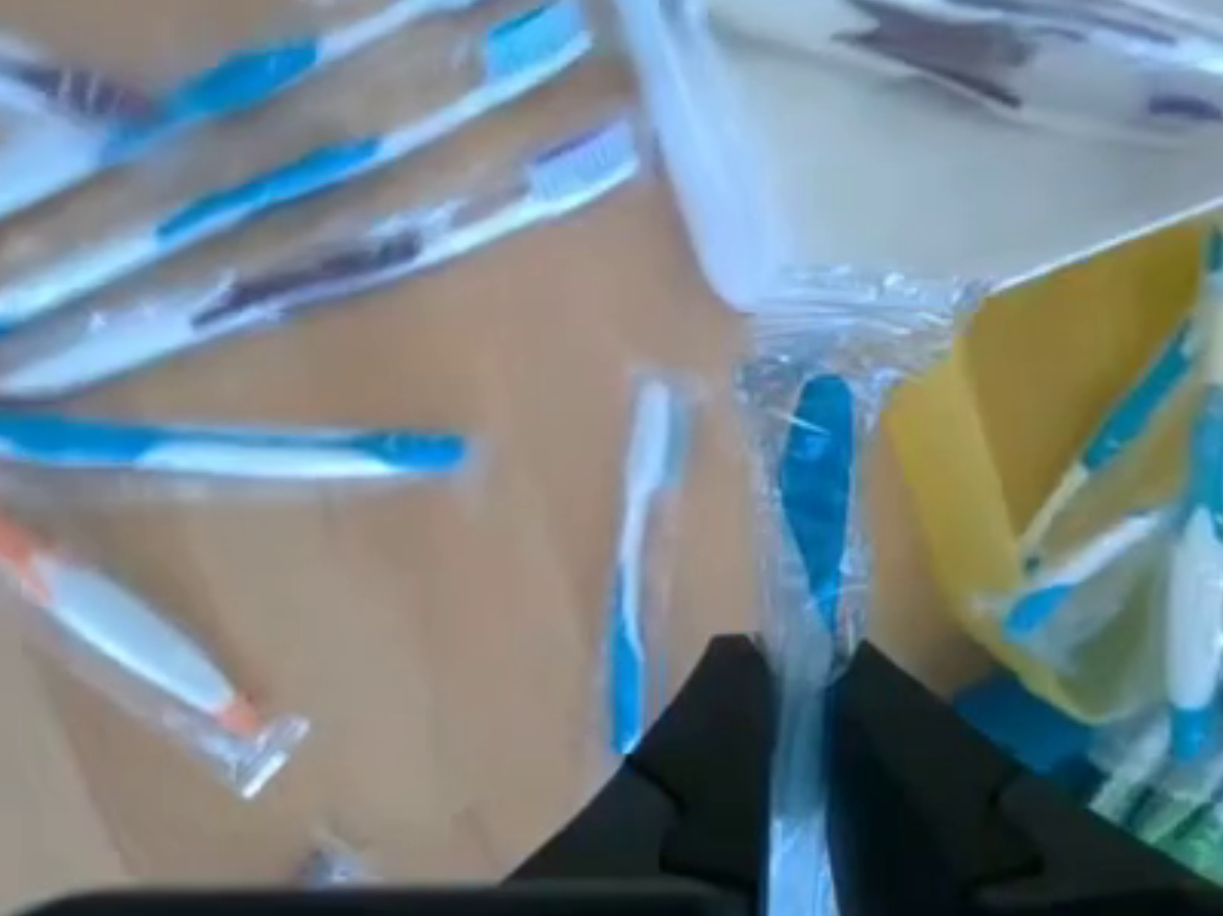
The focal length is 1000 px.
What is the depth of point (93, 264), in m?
0.248
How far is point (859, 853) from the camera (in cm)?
8.5
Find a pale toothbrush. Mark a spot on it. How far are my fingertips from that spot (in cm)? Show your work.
Where the fingertips would meet: at (802, 685), depth ≈ 10.9 cm
Pale toothbrush: at (657, 445), depth ≈ 29.9 cm
Forward = object depth - fingertip depth = 29.9 - 10.9 = 19.0 cm
Right of the fingertips ≈ -2.5 cm
Down from the fingertips ≈ -3.9 cm
Total distance = √(forward² + right² + down²) = √(19.0² + (-2.5)² + (-3.9)²) = 19.6 cm
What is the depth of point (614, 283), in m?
0.290
